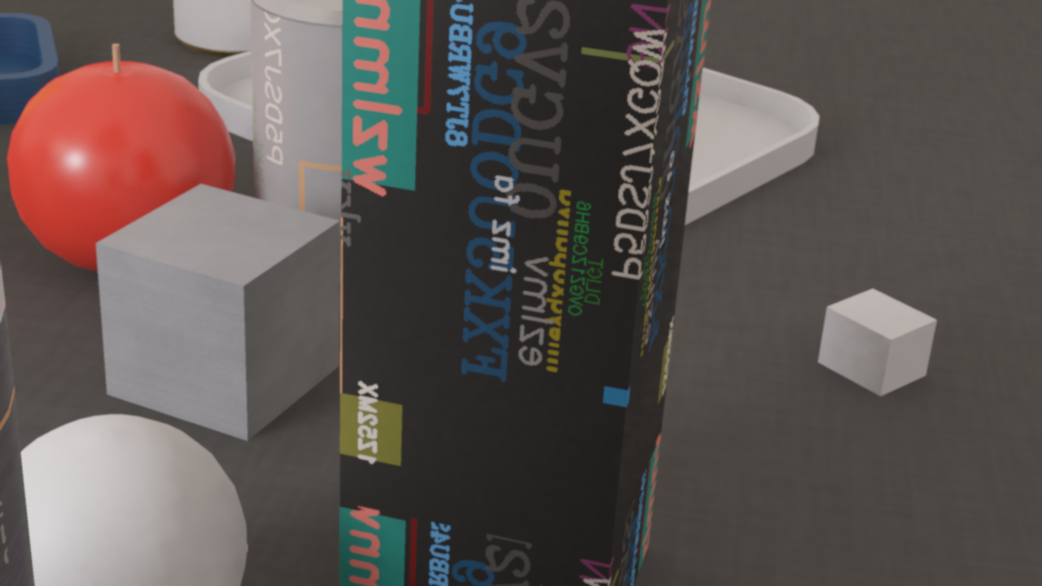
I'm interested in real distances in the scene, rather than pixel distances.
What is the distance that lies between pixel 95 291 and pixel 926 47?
52.7cm

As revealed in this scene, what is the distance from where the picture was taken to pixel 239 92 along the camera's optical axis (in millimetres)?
782

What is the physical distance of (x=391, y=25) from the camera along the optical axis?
1.151 feet

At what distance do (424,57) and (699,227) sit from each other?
34.1 cm

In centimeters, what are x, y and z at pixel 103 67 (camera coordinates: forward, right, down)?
(58.9, -15.5, -8.3)

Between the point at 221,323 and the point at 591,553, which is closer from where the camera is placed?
the point at 591,553

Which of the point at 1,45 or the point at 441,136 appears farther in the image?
the point at 1,45

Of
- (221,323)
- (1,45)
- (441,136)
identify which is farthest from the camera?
(1,45)

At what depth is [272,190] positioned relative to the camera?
59.9 cm

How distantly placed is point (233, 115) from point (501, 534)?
386 mm

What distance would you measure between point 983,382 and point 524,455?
9.70 inches

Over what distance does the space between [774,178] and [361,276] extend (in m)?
0.385

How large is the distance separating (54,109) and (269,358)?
13.7 cm

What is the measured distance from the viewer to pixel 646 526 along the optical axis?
460 millimetres

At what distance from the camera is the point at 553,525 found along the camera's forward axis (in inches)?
15.65

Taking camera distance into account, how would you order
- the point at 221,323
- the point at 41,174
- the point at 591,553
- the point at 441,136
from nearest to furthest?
the point at 441,136 < the point at 591,553 < the point at 221,323 < the point at 41,174

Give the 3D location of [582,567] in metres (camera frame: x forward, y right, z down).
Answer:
(0.401, 0.015, 0.069)

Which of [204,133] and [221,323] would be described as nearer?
[221,323]

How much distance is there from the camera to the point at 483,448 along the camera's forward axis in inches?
15.48

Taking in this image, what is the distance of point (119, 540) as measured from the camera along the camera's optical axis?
1.225ft

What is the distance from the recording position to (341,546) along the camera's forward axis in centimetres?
41.9

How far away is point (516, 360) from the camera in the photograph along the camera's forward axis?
38.0cm

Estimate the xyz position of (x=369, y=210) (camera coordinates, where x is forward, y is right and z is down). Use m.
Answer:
(0.373, -0.035, -0.019)
